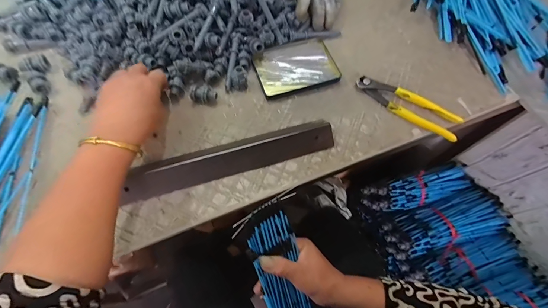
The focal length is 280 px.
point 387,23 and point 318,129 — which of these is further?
point 387,23

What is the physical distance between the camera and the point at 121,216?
0.36m

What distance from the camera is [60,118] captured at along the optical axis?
416 mm

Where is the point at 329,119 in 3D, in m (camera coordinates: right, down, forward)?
(0.086, -0.054, 0.432)

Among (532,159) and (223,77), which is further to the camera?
(532,159)

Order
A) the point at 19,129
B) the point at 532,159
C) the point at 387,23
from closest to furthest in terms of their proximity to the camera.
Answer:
1. the point at 19,129
2. the point at 387,23
3. the point at 532,159

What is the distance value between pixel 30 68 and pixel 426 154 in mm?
979

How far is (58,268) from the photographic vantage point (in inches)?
8.72

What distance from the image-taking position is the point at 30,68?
1.419 ft

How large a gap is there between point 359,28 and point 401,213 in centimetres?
50.7

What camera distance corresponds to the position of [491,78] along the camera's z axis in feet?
1.51

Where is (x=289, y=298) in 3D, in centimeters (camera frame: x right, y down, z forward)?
(2.2, 20.4, 41.1)

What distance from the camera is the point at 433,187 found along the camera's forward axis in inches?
31.03

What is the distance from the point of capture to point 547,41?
48.7 cm

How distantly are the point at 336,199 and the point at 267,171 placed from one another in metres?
0.62

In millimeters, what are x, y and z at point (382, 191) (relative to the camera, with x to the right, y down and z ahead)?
(283, 96, 743)

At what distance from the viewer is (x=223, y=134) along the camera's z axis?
415mm

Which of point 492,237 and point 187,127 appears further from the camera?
point 492,237

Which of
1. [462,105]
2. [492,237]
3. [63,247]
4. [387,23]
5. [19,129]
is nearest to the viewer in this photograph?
[63,247]

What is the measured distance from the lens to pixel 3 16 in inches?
18.62

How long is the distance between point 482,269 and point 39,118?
963 millimetres

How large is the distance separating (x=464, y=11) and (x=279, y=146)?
40.4cm

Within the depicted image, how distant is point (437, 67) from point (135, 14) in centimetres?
50.4
